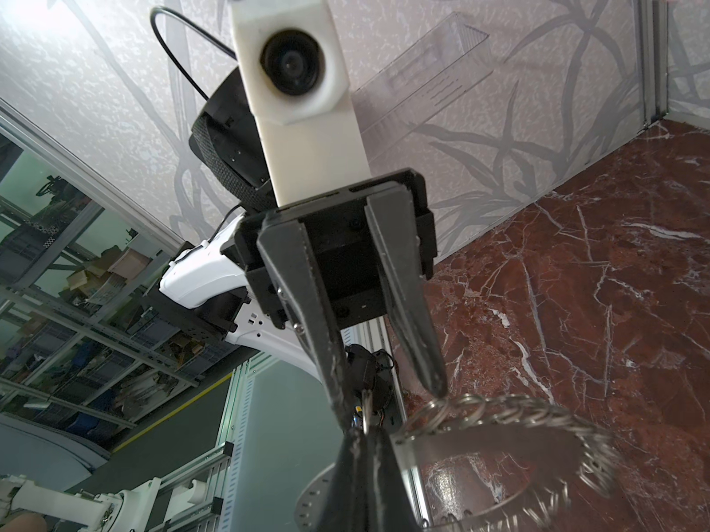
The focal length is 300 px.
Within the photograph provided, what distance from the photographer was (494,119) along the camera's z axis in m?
0.632

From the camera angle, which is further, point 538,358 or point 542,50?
point 542,50

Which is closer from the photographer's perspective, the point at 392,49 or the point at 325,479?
the point at 325,479

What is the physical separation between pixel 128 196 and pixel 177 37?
318 millimetres

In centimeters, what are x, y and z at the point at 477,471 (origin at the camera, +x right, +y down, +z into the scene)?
(18.5, 28.7, 44.0)

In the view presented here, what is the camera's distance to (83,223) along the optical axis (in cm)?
192.7

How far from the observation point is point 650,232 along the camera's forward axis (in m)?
0.483

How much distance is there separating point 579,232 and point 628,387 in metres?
0.281

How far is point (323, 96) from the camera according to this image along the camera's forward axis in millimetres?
117

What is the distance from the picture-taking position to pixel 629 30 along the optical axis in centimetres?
55.5

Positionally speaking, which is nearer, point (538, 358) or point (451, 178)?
point (538, 358)

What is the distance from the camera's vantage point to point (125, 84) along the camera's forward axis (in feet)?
1.774

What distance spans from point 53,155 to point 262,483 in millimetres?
746

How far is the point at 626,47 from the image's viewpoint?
22.49 inches

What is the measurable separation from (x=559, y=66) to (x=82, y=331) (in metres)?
3.128

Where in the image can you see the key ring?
(501, 441)

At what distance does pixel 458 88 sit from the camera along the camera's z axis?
486mm

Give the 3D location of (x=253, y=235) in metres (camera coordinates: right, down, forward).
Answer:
(-0.051, -0.014, 0.152)
